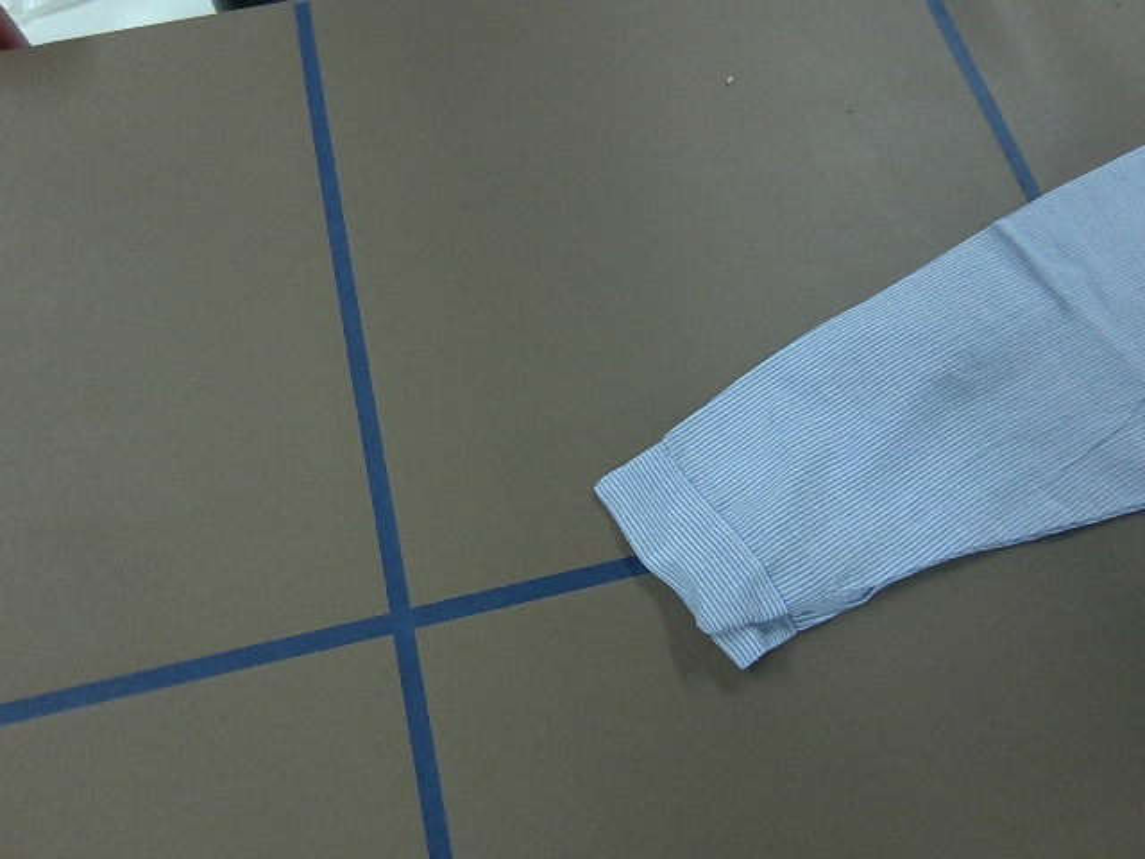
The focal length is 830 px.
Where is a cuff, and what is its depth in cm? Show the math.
Position in the image: (673, 528)
Endpoints: (623, 466), (772, 648)
Size in pixels = sqrt((772 - 623)^2 + (648 - 466)^2) = 235 px
Real size: about 11.2 cm
Depth = focal length * real size / size in pixels = 830 * 11.2 / 235 = 39.6 cm
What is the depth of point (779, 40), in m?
0.524
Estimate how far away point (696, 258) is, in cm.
46.8
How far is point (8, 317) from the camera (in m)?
0.448
